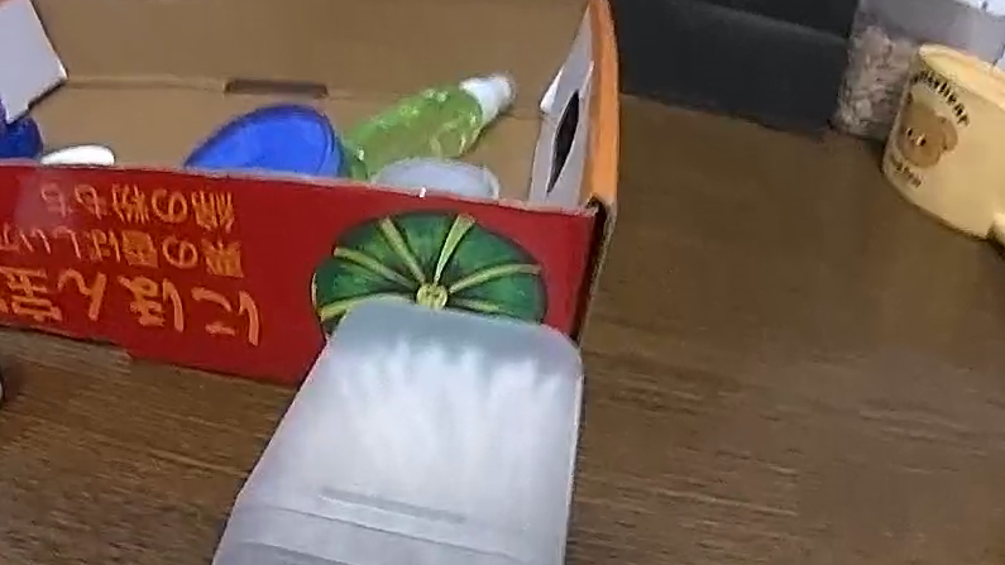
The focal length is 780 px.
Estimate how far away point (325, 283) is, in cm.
19.3
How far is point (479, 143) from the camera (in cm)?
34.7
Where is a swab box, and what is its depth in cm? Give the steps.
Pixel: (405, 510)
Endpoints: (257, 462), (568, 531)
Apparent size = √((568 - 257)² + (531 - 462)²) = 319 px
Physical size ≈ 6.4 cm
Depth = focal length × physical size / apparent size = 780 × 6.4 / 319 = 15.6 cm
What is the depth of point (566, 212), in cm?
16.7
